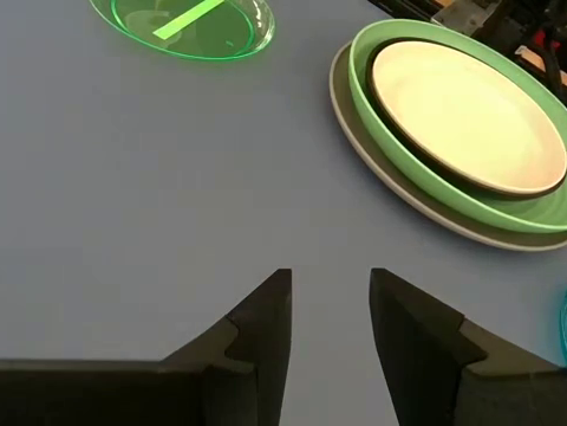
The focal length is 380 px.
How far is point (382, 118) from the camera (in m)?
0.296
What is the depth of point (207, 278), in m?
0.210
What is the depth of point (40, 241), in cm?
19.4
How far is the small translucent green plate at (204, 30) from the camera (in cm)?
34.0
